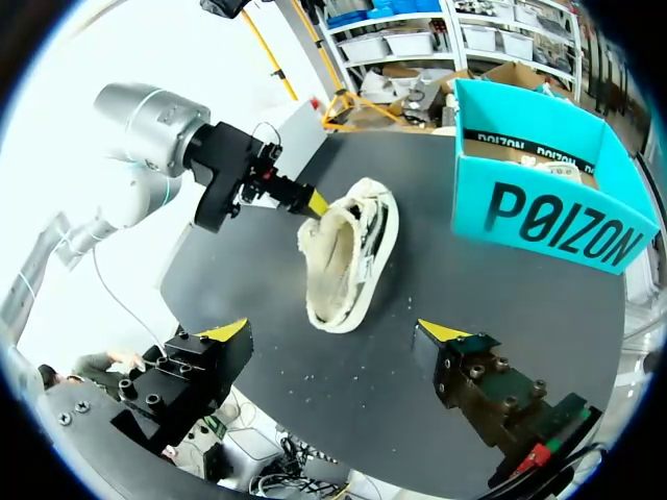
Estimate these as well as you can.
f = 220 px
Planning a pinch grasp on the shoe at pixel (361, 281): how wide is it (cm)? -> Best guess: 13.5 cm.
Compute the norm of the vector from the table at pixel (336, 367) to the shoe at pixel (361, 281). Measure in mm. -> I get 130 mm.
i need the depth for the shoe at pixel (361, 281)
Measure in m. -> Roughly 0.289 m from the viewpoint.
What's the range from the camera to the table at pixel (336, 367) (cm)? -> 28.3 cm or so.
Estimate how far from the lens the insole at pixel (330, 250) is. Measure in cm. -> It's 32.0 cm away.
